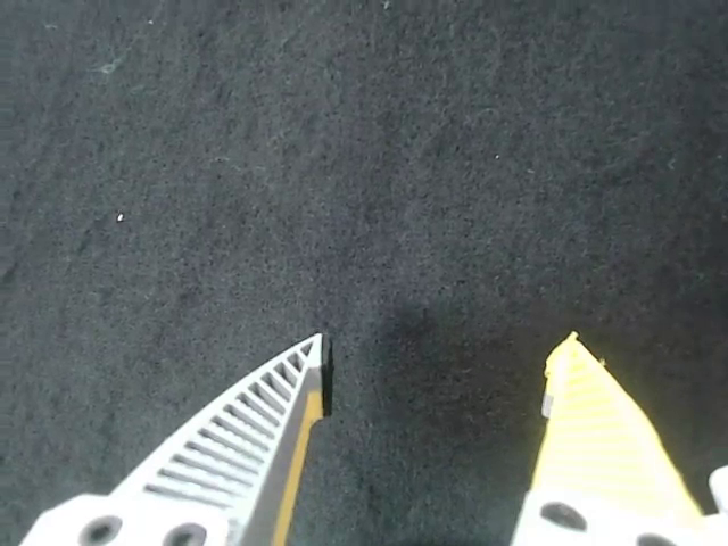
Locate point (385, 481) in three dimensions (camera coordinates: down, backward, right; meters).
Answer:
(0.058, -0.140, 0.009)

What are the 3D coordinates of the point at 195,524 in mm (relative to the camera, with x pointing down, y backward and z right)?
(36, -73, -22)

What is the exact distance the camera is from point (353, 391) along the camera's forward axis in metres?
0.144

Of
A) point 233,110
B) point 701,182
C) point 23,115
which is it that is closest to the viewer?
point 701,182

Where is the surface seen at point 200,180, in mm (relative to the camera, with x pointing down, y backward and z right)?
(-28, -163, -48)

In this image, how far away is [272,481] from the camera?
89mm

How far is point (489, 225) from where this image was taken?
0.139 metres

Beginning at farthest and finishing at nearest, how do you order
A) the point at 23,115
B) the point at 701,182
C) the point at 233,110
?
the point at 23,115 → the point at 233,110 → the point at 701,182

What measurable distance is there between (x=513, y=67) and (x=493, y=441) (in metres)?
0.099

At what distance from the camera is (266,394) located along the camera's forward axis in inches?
4.18

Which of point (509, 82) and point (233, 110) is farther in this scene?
point (233, 110)

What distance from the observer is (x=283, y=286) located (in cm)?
15.2

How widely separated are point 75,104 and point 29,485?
0.128m

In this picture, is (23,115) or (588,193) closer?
(588,193)

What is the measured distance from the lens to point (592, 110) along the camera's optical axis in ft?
0.442

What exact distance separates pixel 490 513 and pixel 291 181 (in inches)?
4.16

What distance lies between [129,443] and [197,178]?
0.085 meters

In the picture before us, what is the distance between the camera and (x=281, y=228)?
6.07 inches

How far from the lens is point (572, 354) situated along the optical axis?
113 millimetres

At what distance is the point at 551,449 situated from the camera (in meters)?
0.088

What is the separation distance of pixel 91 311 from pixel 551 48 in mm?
158

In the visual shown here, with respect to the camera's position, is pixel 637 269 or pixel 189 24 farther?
pixel 189 24
